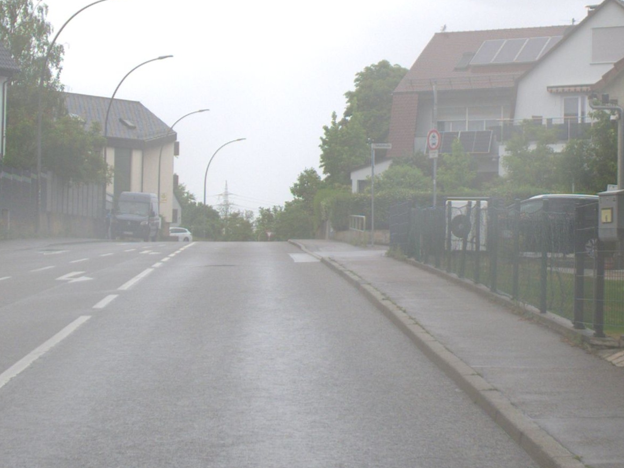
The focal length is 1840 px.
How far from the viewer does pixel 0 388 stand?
13553mm

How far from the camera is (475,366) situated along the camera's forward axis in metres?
14.0

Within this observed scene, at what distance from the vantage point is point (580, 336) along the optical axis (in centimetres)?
1641

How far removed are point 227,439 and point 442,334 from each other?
646cm

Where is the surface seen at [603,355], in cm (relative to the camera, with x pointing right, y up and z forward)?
(236, -98, 1499)

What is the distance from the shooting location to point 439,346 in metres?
16.0

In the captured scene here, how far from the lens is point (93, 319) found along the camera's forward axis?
67.3 feet

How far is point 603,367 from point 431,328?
13.2ft

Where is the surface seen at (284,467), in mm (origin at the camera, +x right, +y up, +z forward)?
(-143, -1208, 9622)

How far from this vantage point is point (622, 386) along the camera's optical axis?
497 inches

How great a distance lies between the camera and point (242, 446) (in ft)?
34.2

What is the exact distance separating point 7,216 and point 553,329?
48.4 meters

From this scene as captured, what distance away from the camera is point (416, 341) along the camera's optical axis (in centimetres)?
1720

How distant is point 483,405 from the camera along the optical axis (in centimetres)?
1211

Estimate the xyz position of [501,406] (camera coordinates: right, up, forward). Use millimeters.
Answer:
(1206, -1083, 11713)

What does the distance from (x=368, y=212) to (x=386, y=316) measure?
160ft
